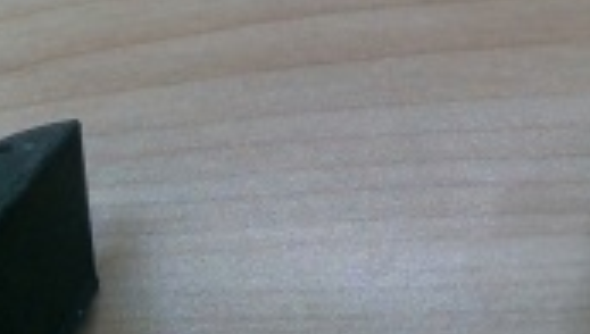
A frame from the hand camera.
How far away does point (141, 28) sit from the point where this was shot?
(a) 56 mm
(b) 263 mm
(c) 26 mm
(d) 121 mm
d
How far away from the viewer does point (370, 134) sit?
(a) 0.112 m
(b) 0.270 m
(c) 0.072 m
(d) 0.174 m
a
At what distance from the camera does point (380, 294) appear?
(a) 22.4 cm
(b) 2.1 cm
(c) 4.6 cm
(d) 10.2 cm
d
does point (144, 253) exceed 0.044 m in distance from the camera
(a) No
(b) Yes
b
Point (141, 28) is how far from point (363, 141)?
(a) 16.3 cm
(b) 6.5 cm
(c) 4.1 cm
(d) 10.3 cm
c
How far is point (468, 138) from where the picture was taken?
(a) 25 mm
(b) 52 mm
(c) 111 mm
c
